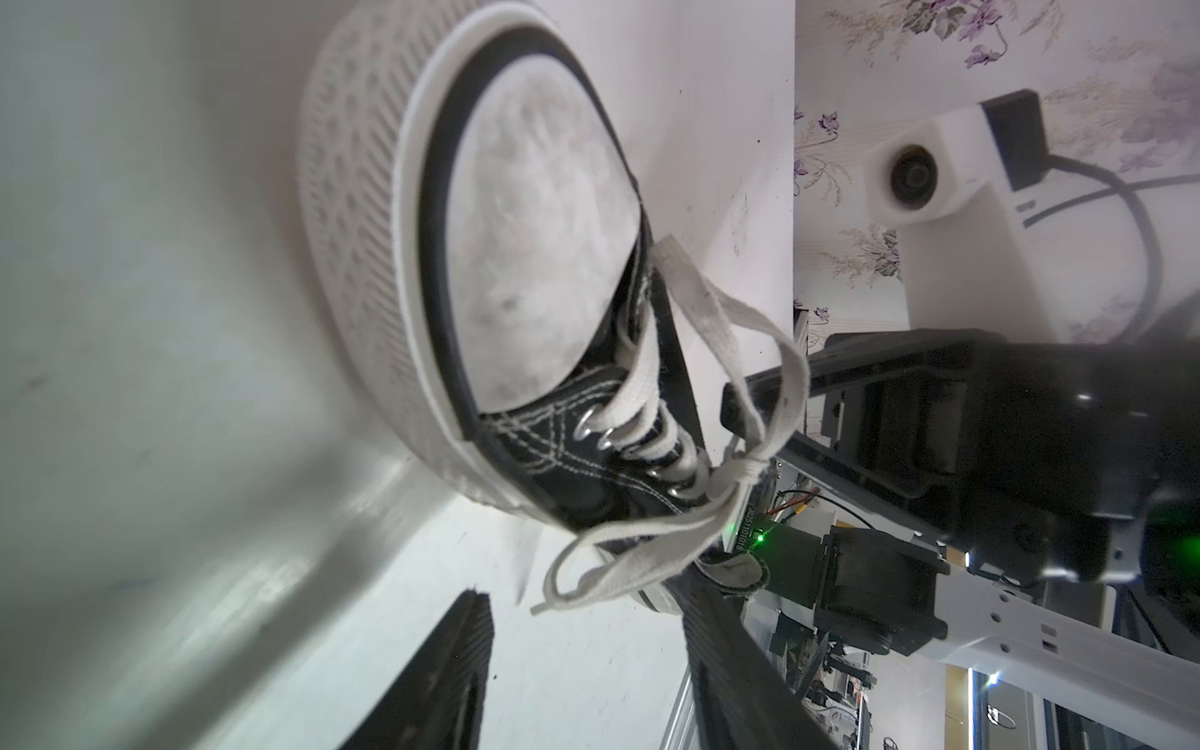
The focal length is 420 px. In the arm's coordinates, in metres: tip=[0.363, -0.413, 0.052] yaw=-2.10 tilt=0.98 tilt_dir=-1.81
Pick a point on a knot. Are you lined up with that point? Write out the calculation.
Knot: at (747, 469)
Going straight down, the gripper lands at: (469, 539)
Offset right in the image ≈ 0.059 m
Offset up in the image ≈ 0.014 m
Image right, in the arm's axes = (cos(yaw), sin(yaw)) = (cos(-2.10), sin(-2.10)) = (-0.505, -0.863)
Image up, in the arm's axes = (-sin(yaw), cos(yaw)) = (0.863, -0.505)
Move = offset right * image right + offset up * image up = 0.059 * (-0.505, -0.863) + 0.014 * (0.863, -0.505) = (-0.018, -0.058) m
Goal = tip + move = (0.363, -0.413) + (-0.018, -0.058) = (0.345, -0.471) m
Length of the move = sqrt((-0.018)^2 + (-0.058)^2) = 0.061 m
Lined up (within 0.02 m)? 0.061 >= 0.02, so no
